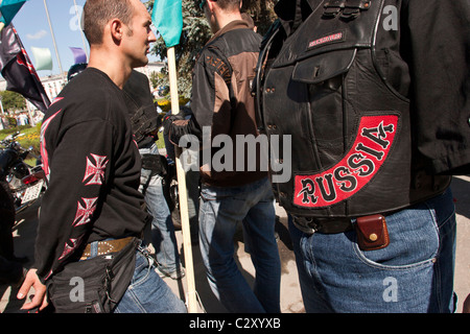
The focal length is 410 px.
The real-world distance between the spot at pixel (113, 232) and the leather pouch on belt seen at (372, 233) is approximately 0.805 m.
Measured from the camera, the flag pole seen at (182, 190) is 1.964 m away.
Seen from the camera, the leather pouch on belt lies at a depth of 0.942 m.
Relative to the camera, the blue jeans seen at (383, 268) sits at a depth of 0.958 m.
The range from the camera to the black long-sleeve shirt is 1.189 m.
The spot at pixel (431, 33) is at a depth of 0.815 m.
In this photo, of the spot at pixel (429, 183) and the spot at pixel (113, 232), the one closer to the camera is the spot at pixel (429, 183).
